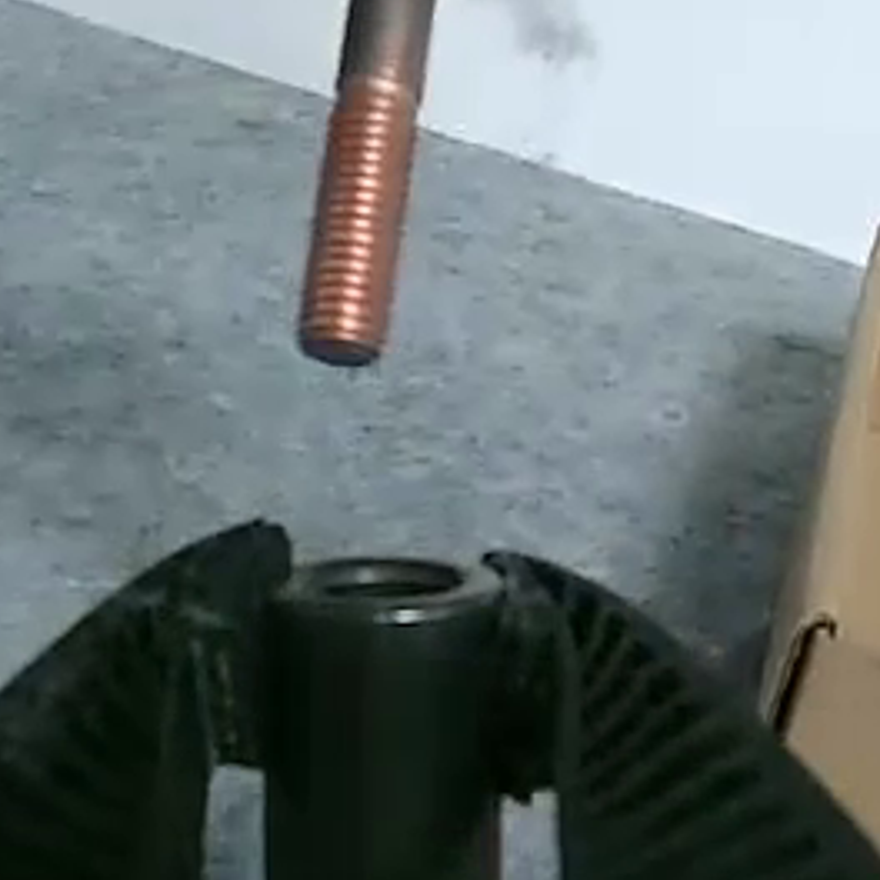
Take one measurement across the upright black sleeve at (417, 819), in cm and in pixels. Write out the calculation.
Physical span ≈ 1.8 cm
Endpoints: (264, 818), (501, 820)
Span in the image = sqrt((501 - 264)^2 + (820 - 818)^2) = 237 px
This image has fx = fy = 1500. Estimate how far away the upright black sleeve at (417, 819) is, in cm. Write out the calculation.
Depth = focal length * physical span / span in the image = 1500 * 1.8 / 237 = 11.4 cm
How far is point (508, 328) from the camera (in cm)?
36.8
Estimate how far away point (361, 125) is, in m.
0.159
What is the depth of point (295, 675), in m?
0.110
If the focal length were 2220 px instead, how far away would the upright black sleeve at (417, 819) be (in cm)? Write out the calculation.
Depth = focal length * physical span / span in the image = 2220 * 1.8 / 237 = 16.9 cm
